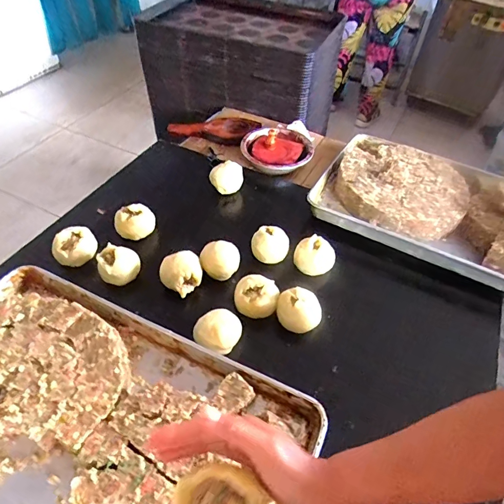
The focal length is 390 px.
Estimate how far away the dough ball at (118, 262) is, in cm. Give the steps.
Edge pixels: (97, 264), (141, 264)
Actual size ~ 8.4 cm
Apparent size = 141 - 97 = 44 px
Depth = focal length * actual size / apparent size = 390 * 8.4 / 44 = 74.5 cm
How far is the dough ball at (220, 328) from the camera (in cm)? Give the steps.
Edge pixels: (198, 319), (239, 340)
Actual size ~ 7.7 cm
Apparent size = sqrt((239 - 198)**2 + (340 - 319)**2) = 46 px
Depth = focal length * actual size / apparent size = 390 * 7.7 / 46 = 65.3 cm
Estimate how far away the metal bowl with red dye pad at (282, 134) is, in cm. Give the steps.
Edge pixels: (240, 150), (314, 148)
Actual size ~ 19.6 cm
Apparent size = sqrt((314 - 240)**2 + (150 - 148)**2) = 74 px
Depth = focal length * actual size / apparent size = 390 * 19.6 / 74 = 103.3 cm
